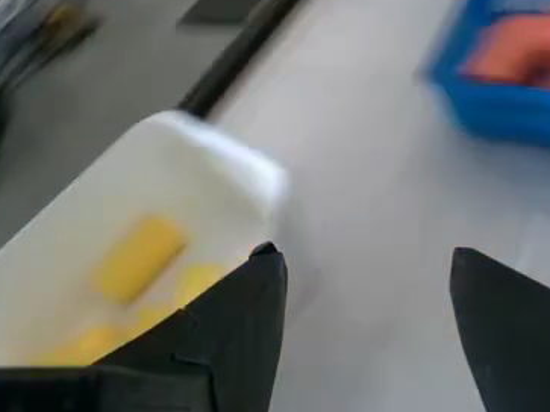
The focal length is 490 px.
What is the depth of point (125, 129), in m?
2.03
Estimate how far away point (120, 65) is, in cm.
237.3
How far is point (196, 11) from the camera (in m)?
2.45
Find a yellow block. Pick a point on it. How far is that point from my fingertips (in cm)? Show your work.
Where the fingertips would meet: pixel (371, 267), depth ≈ 11.0 cm
Yellow block: pixel (150, 244), depth ≈ 33.0 cm
Forward = object depth - fingertip depth = 33.0 - 11.0 = 22.0 cm
Right of the fingertips ≈ -12.8 cm
Down from the fingertips ≈ 2.3 cm
Straight-line distance = √(forward² + right² + down²) = √(22.0² + (-12.8)² + 2.3²) = 25.6 cm
